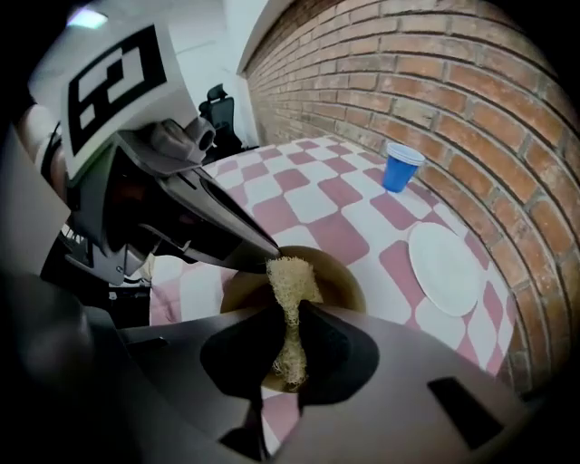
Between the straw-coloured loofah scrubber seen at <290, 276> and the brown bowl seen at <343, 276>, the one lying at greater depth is the brown bowl.
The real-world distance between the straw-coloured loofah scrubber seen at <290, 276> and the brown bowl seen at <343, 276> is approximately 0.06 metres.
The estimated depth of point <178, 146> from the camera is 0.06 metres.
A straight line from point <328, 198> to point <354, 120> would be 0.38 metres long.
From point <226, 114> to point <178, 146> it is 1.90 metres.
